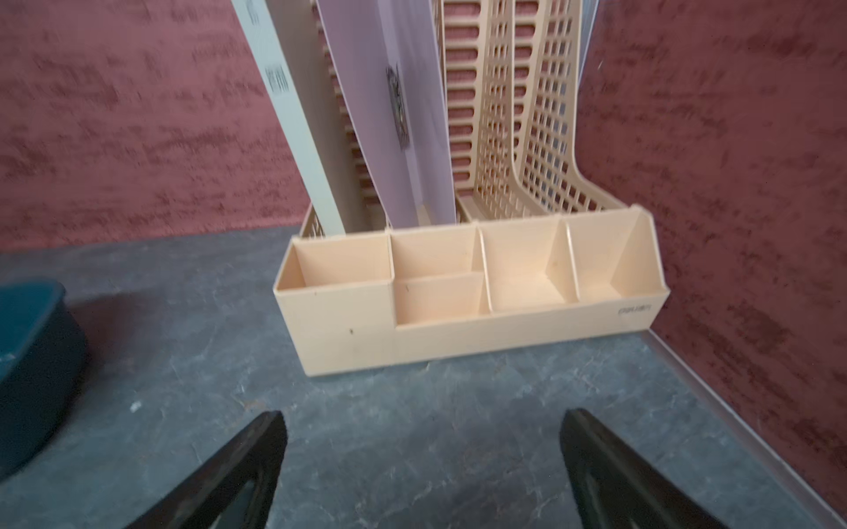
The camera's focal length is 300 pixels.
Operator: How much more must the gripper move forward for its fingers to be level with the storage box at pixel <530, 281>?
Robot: ~20.3 cm.
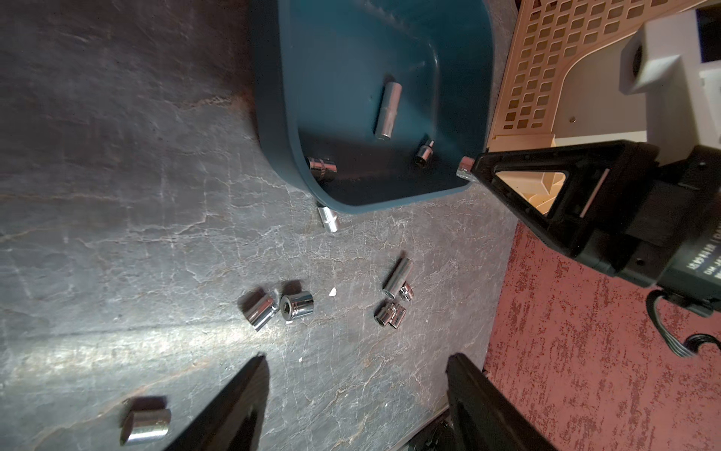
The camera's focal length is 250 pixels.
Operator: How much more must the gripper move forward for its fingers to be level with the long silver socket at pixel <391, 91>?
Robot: ~20.3 cm.
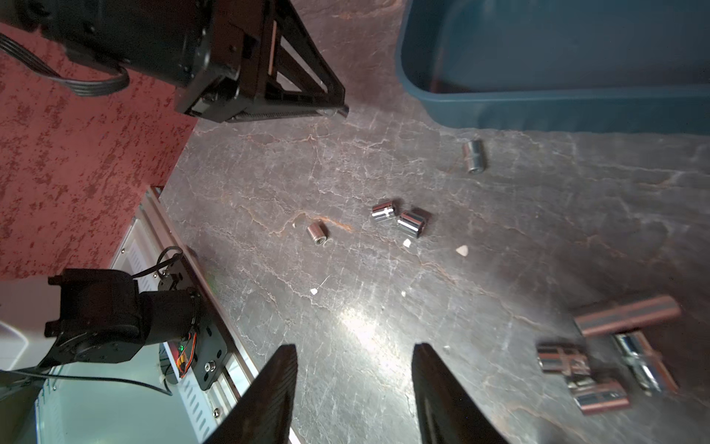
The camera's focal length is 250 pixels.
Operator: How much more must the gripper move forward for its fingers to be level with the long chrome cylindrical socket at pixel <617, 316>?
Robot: ~5.0 cm.
